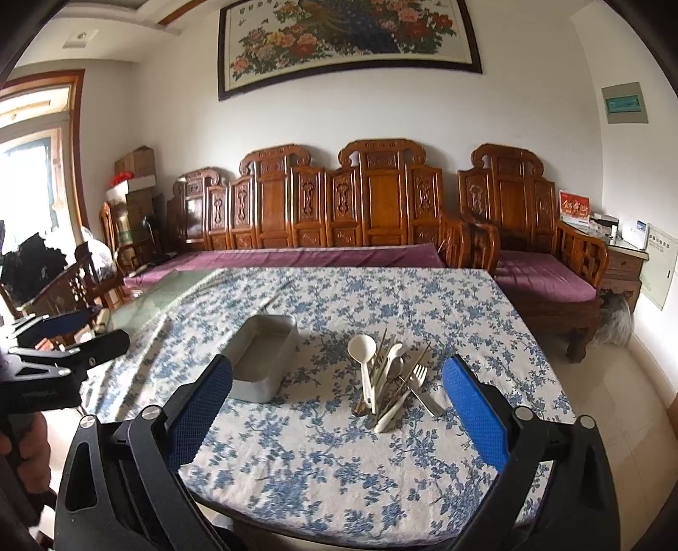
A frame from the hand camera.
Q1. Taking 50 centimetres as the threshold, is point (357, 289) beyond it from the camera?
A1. Yes.

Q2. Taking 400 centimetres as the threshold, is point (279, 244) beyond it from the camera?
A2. No.

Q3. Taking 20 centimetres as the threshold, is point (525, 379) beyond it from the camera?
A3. Yes.

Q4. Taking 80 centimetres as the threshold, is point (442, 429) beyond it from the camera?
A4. No.

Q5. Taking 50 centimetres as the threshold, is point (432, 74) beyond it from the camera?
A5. Yes.

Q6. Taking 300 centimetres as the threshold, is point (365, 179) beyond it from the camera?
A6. No.

